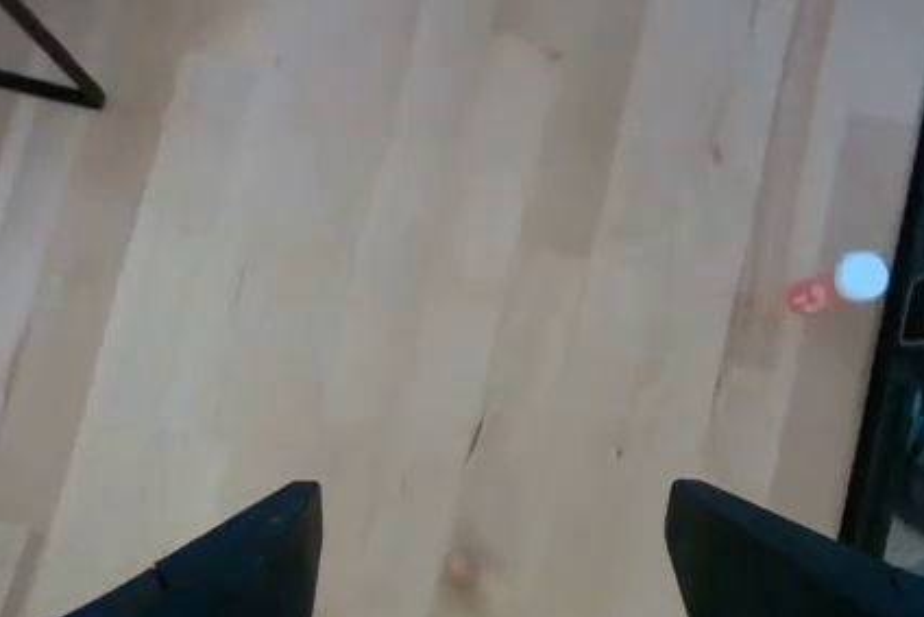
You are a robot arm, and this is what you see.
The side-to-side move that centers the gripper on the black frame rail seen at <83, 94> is 22.3 cm to the left.
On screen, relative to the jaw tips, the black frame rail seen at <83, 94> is higher.
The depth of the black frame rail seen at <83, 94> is 43.7 cm.
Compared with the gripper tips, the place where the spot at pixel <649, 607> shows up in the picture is lower.
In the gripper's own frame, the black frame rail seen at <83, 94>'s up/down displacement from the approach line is 8.4 cm up.
